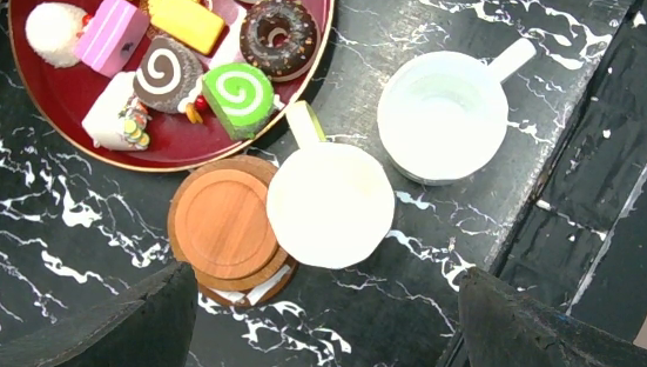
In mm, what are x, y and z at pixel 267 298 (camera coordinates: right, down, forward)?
(-49, 100, 438)

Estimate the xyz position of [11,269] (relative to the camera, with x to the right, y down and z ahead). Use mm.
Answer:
(-300, 83, 486)

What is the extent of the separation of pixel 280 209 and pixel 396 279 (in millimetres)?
147

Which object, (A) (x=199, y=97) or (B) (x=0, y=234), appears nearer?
(A) (x=199, y=97)

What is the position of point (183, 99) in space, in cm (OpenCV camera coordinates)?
(-11.8, -7.1, 43.7)

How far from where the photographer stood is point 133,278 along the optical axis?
0.47 meters

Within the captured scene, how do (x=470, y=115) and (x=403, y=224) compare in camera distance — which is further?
(x=403, y=224)

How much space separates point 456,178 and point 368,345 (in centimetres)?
17.5

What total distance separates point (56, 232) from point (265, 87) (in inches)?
9.73

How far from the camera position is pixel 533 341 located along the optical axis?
0.09 meters

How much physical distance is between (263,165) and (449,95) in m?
0.16

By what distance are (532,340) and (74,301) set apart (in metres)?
0.48

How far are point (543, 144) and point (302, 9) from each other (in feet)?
0.75

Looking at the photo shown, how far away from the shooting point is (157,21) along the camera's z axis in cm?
44.9

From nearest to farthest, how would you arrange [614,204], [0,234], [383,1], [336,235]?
[336,235] < [614,204] < [383,1] < [0,234]

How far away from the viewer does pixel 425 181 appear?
0.36 meters

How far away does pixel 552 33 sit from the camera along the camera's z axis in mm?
425

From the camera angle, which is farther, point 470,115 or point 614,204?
point 614,204

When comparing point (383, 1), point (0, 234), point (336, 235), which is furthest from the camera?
point (0, 234)

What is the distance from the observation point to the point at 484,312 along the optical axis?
4.77 inches

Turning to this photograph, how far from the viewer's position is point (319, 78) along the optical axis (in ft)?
1.49

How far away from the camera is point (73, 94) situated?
1.588 ft

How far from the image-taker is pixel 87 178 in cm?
48.0
